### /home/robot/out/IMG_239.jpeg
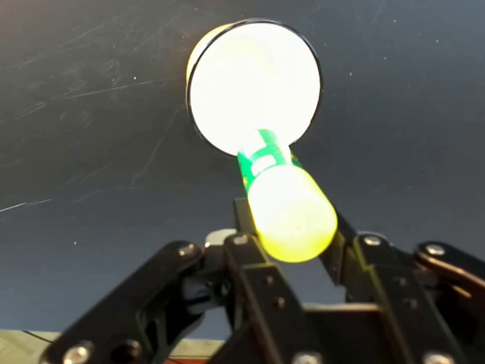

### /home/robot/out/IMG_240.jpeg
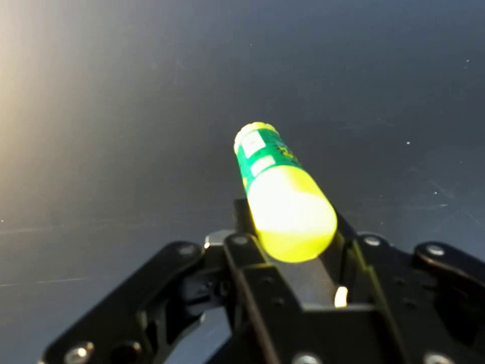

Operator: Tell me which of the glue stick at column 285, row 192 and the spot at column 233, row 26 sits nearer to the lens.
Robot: glue stick at column 285, row 192
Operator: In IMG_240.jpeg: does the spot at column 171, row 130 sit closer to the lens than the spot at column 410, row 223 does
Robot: Yes
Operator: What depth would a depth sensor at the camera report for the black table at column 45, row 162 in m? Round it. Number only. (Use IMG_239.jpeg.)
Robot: 0.32
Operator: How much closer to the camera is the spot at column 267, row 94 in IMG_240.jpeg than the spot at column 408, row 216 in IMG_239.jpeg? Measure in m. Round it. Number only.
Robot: 0.13
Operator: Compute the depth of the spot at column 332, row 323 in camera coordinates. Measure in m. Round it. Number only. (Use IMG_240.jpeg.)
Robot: 0.09
